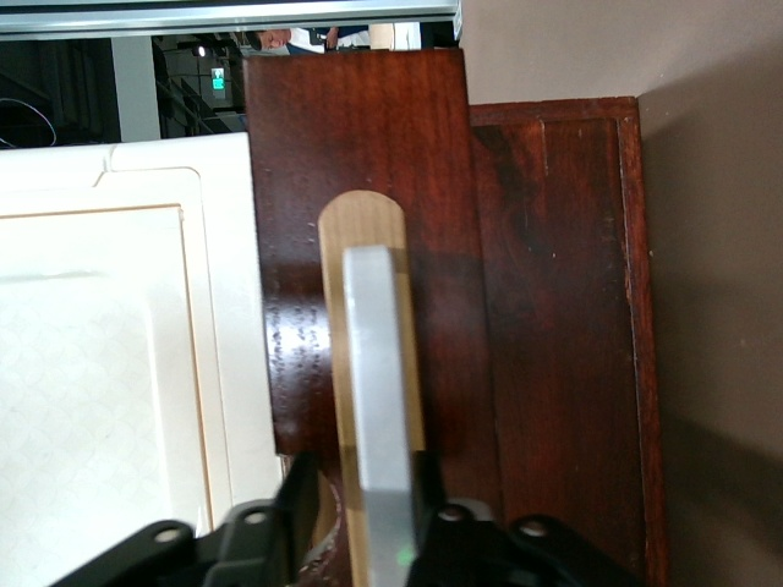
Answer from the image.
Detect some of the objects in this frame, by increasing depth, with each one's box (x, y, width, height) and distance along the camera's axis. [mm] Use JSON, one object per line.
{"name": "white door handle", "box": [344, 246, 72, 341], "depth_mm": 136}
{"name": "dark brown wooden door", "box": [246, 50, 421, 537], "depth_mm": 240}
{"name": "white cabinet door", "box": [0, 138, 280, 448], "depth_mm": 247}

